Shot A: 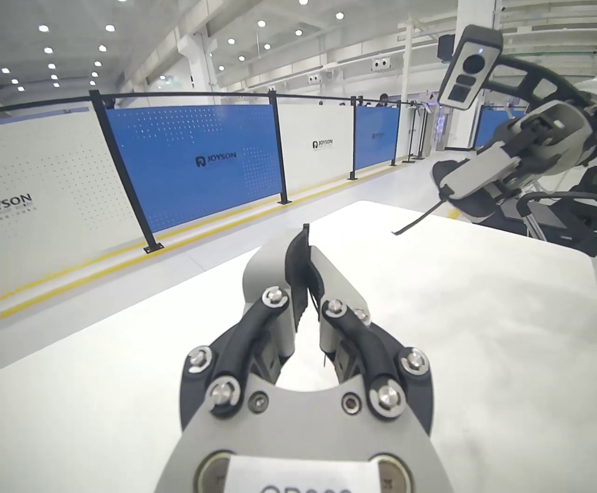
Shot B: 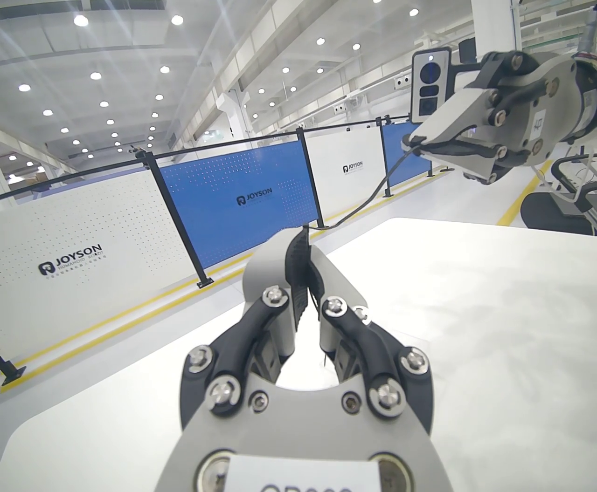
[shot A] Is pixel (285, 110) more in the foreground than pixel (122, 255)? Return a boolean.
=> False
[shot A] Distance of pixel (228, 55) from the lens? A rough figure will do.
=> Approx. 4.9 meters.
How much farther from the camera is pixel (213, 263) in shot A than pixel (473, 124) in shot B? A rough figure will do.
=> 1.5 meters.
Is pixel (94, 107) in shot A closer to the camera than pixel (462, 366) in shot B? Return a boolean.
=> False
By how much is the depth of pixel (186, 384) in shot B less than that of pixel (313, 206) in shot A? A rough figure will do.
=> 2.5 meters.
